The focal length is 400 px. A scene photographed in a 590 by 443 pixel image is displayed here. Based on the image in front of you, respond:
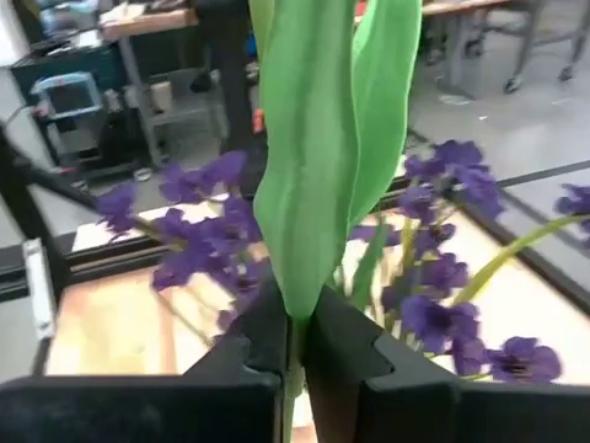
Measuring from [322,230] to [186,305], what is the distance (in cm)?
56.1

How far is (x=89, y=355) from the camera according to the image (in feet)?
1.742

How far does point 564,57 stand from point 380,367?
479.5cm

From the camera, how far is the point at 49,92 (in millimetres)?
2146

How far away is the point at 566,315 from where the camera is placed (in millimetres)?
555

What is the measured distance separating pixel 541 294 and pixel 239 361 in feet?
2.093

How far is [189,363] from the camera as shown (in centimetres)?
51.7

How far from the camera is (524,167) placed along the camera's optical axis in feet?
8.189

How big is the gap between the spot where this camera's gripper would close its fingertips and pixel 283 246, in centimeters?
2.9

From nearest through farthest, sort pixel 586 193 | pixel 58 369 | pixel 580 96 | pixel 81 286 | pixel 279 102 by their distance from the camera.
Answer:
pixel 279 102
pixel 586 193
pixel 58 369
pixel 81 286
pixel 580 96

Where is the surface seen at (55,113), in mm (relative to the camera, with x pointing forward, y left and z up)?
(2219, 1414, 637)

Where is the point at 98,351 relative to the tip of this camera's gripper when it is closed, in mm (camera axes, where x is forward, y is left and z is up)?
(426, 279, -165)

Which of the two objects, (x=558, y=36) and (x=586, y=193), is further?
(x=558, y=36)

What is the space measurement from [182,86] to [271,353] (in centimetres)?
312.9

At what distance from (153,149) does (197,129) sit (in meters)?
0.475

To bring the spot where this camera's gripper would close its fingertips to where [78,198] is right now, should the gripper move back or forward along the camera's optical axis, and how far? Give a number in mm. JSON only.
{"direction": "forward", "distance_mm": 469}

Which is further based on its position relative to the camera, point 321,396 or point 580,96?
point 580,96

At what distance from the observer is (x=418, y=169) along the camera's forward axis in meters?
0.257

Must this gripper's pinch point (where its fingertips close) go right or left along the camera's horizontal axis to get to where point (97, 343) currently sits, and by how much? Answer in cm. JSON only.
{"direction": "left", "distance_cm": 28.5}

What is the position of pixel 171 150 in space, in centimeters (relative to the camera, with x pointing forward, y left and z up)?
(282.9, 90.5, 51.6)

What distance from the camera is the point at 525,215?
2107mm

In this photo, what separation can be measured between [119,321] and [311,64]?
600mm

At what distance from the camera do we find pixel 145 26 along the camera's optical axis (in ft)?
7.367

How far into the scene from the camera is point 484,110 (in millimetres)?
3244

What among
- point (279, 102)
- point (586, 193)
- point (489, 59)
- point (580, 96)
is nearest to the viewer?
point (279, 102)

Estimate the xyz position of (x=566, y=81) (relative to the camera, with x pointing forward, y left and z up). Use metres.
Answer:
(3.565, -2.280, 1.182)
